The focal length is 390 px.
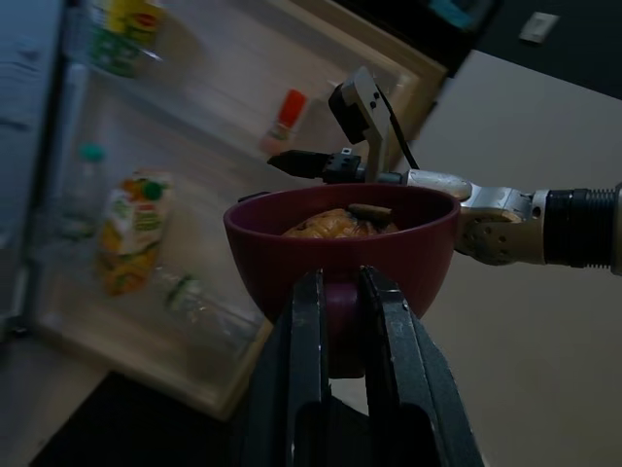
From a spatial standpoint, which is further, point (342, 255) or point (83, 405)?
point (83, 405)

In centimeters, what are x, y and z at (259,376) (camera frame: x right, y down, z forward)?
(-1.0, 2.7, 7.4)

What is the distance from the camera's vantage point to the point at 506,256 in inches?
12.91

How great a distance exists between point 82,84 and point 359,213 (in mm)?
547

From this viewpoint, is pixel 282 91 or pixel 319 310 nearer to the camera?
pixel 319 310

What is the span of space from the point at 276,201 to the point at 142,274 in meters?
0.46

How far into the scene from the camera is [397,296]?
8.9cm

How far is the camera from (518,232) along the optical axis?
0.31 m

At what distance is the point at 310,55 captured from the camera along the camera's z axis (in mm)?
522

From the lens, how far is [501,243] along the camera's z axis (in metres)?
0.32

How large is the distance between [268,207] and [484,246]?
215 millimetres

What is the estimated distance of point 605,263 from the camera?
28.7 cm

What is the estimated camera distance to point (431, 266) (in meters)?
0.13

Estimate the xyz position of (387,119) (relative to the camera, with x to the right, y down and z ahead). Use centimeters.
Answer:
(6.3, -9.6, 32.2)

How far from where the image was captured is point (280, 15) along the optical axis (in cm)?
51.1

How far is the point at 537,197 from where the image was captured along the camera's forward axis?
0.30 metres

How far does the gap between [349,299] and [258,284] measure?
0.152 feet

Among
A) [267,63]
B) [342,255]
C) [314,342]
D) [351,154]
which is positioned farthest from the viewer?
[267,63]

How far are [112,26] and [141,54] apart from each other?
1.78 inches

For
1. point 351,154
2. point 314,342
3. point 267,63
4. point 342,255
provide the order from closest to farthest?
1. point 314,342
2. point 342,255
3. point 351,154
4. point 267,63

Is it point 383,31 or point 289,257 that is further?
point 383,31

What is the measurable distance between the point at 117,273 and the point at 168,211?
12.5cm

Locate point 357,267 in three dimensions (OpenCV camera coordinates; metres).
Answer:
(0.014, 0.010, 0.116)
